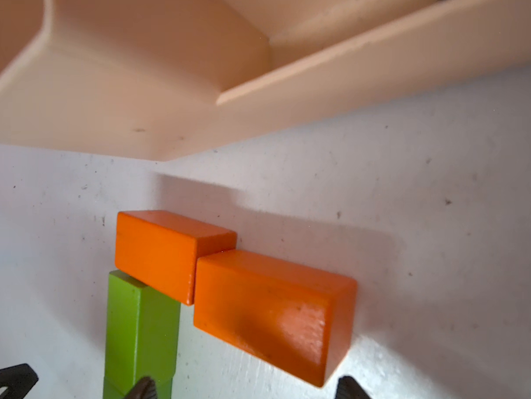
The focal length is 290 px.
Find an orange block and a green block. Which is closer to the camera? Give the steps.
Orange block: at (276, 306), depth ≈ 10.5 cm
Green block: at (142, 326), depth ≈ 15.7 cm
Depths: 10.5 < 15.7
Closer: orange block
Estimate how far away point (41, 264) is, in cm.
29.0
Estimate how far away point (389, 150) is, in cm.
10.6
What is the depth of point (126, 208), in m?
0.202
